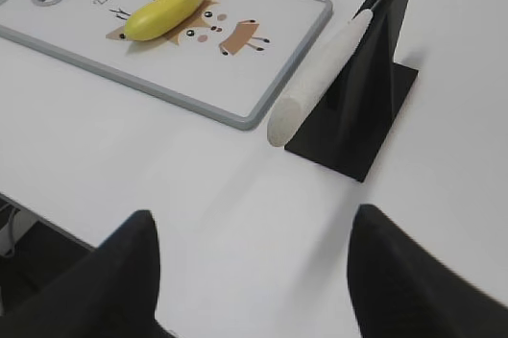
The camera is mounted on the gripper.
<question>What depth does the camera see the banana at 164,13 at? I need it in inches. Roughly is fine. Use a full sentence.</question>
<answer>Seen from the camera, the banana at 164,13 lies at a depth of 20 in.</answer>
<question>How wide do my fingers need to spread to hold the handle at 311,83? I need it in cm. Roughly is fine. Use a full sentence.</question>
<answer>A gripper closing on the handle at 311,83 needs an opening of about 2 cm.</answer>
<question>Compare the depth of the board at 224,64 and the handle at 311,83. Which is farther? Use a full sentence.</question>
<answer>In terms of distance to the camera, between the board at 224,64 and the handle at 311,83 the larger belongs to the board.</answer>
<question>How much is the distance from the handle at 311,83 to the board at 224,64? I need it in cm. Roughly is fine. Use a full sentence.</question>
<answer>The segment joining the handle at 311,83 and the board at 224,64 has a length of 24 cm.</answer>
